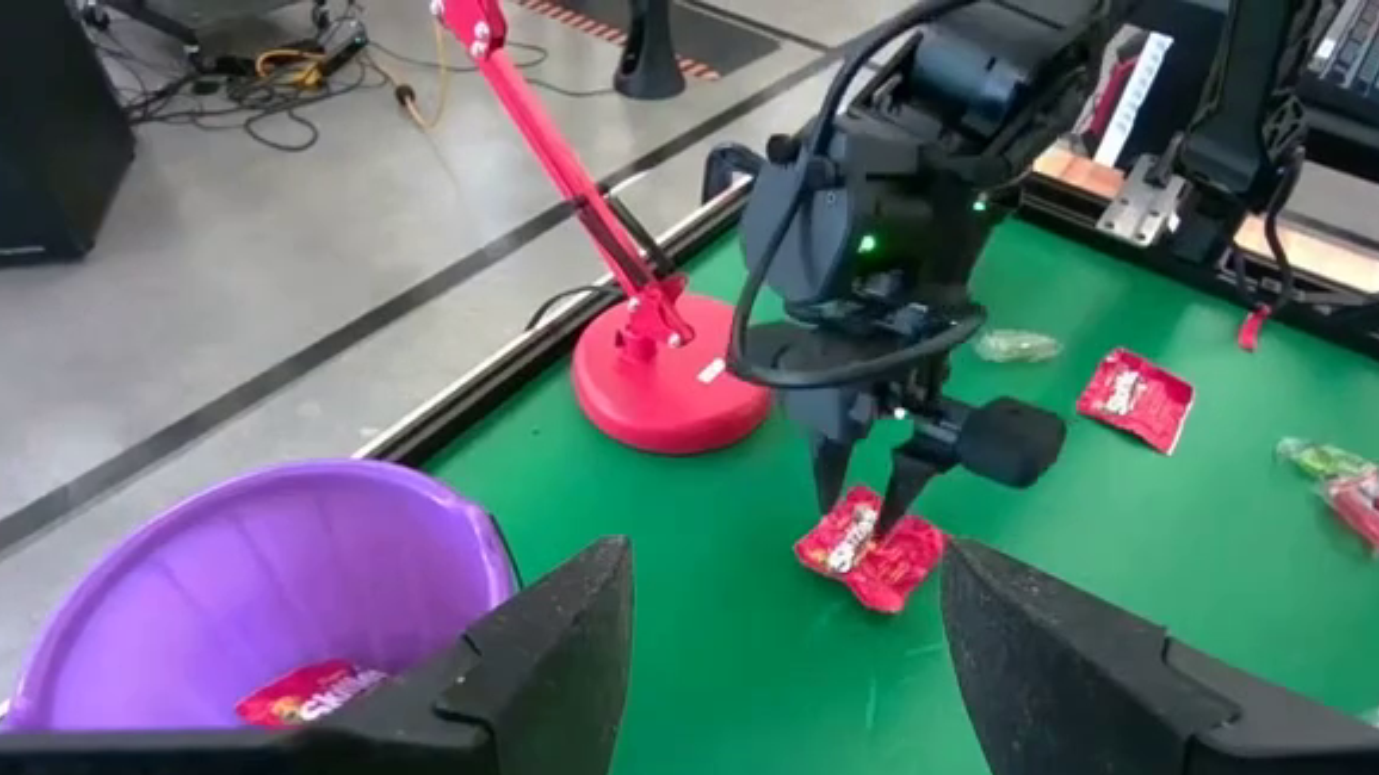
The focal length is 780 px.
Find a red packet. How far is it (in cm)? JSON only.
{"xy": [1139, 397], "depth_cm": 58.9}
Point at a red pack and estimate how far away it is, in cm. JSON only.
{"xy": [313, 690], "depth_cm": 34.8}
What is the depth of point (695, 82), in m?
2.805
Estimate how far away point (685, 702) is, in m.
0.415
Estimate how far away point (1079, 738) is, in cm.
7.3
